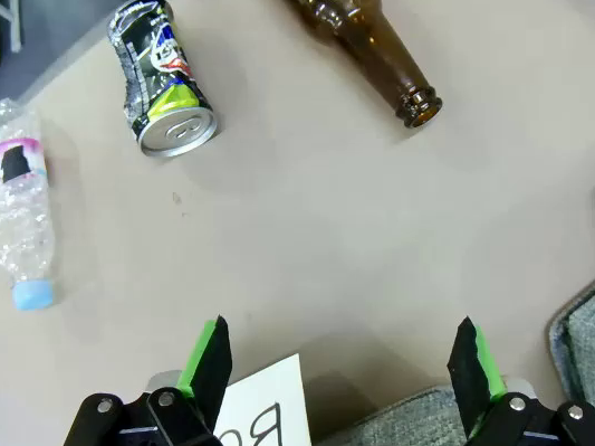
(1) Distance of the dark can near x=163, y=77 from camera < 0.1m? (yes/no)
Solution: No.
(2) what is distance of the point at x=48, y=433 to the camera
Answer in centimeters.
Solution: 27.2
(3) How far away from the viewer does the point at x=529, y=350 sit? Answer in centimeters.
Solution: 21.3
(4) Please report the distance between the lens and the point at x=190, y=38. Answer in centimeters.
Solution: 28.3
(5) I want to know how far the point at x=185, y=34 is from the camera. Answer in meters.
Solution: 0.284
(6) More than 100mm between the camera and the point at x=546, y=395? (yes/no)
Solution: Yes.
